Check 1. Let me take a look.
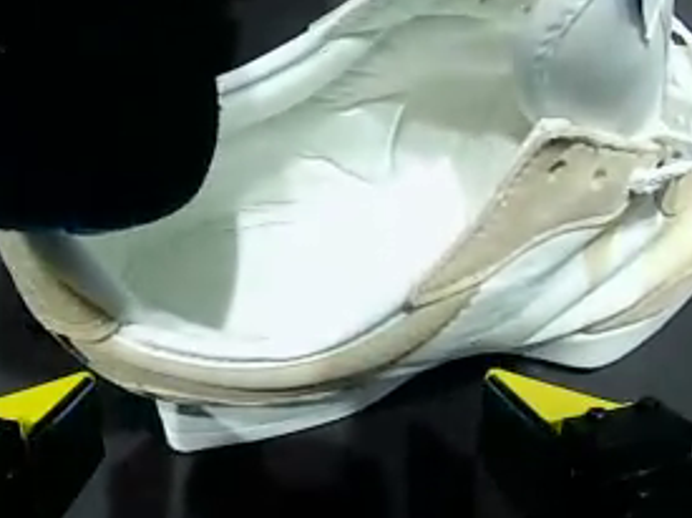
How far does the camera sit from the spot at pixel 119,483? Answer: 17.4 centimetres
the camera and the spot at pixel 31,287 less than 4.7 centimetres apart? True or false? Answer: False
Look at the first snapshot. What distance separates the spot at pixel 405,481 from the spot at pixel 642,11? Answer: 15.9 centimetres
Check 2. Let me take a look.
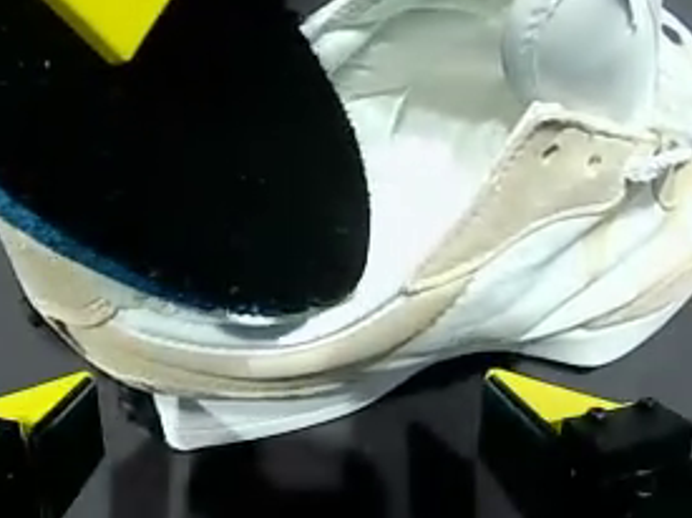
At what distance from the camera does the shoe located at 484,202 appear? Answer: 9.9 centimetres
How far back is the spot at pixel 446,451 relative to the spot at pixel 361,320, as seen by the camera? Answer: 6.8 centimetres
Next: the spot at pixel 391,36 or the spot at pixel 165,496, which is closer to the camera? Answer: The spot at pixel 391,36
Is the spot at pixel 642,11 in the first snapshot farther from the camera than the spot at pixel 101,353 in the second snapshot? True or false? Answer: False
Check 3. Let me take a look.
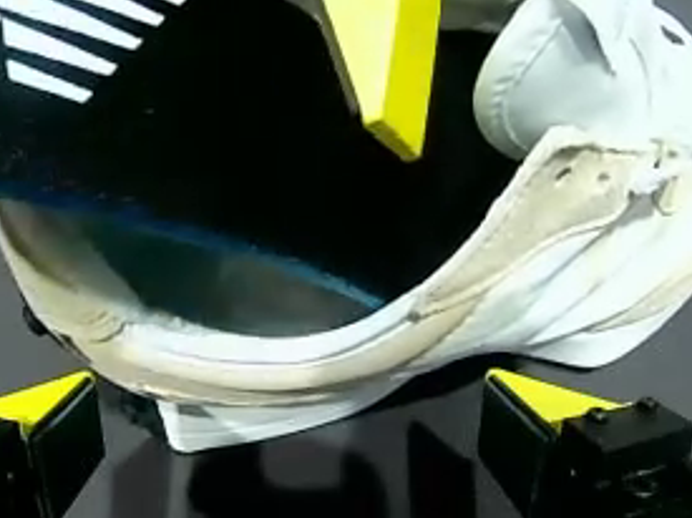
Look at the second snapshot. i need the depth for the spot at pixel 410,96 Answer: 15.6 centimetres
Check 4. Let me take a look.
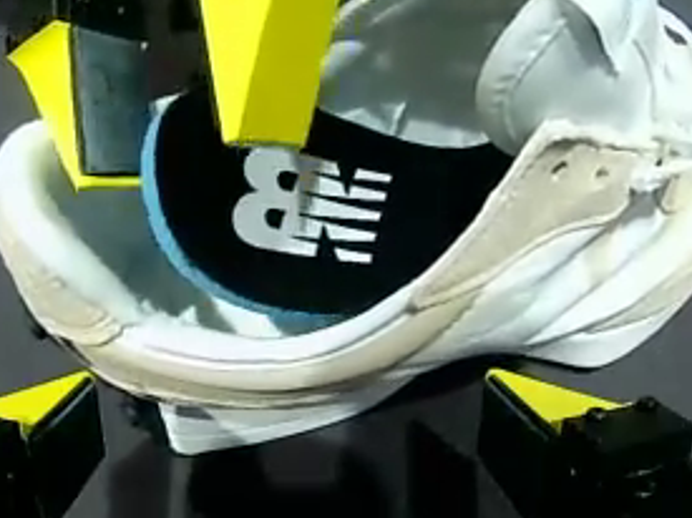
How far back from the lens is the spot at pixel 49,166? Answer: 9.5 centimetres
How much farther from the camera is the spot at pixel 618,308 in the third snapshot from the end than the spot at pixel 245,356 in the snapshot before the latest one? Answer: 4.4 centimetres
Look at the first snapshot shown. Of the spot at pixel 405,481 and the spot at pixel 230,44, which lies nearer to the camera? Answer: The spot at pixel 405,481
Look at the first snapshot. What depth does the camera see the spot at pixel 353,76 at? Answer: 14.4 centimetres
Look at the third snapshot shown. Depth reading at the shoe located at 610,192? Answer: 10.8 centimetres
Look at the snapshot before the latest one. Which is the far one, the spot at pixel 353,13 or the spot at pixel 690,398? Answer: The spot at pixel 690,398
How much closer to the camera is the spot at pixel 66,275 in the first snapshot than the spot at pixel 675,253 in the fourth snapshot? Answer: 6.2 centimetres
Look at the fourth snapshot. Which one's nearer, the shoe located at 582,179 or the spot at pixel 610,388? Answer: The shoe located at 582,179
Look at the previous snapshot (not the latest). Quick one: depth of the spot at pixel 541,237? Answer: 10.9 centimetres
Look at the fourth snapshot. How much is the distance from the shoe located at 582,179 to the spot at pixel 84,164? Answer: 9.9 centimetres
